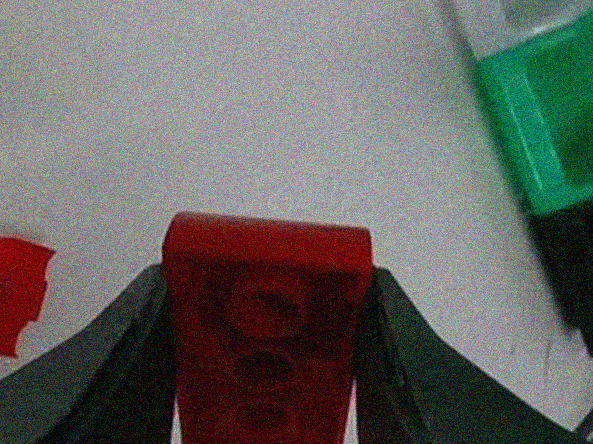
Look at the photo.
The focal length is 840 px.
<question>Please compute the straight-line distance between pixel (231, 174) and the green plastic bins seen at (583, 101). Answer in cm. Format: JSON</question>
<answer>{"estimate_cm": 37.6}</answer>
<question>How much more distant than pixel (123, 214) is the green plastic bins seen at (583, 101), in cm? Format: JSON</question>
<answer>{"estimate_cm": 28.9}</answer>
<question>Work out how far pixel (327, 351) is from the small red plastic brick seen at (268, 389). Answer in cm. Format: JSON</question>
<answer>{"estimate_cm": 1.5}</answer>
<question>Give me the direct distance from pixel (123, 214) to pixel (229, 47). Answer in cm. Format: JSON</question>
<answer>{"estimate_cm": 11.6}</answer>
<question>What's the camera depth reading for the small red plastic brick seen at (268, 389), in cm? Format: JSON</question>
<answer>{"estimate_cm": 14.8}</answer>
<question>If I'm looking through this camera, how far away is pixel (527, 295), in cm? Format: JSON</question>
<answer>{"estimate_cm": 62.4}</answer>
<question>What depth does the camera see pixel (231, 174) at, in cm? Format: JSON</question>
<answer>{"estimate_cm": 45.3}</answer>
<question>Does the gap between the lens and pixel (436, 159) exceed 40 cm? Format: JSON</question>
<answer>{"estimate": true}</answer>
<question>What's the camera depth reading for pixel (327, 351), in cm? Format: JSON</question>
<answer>{"estimate_cm": 14.1}</answer>
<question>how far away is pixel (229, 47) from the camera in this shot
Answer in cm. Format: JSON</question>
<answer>{"estimate_cm": 45.9}</answer>
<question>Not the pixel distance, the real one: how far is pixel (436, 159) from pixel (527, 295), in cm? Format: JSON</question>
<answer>{"estimate_cm": 13.6}</answer>
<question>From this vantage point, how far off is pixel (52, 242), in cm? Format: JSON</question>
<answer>{"estimate_cm": 38.2}</answer>
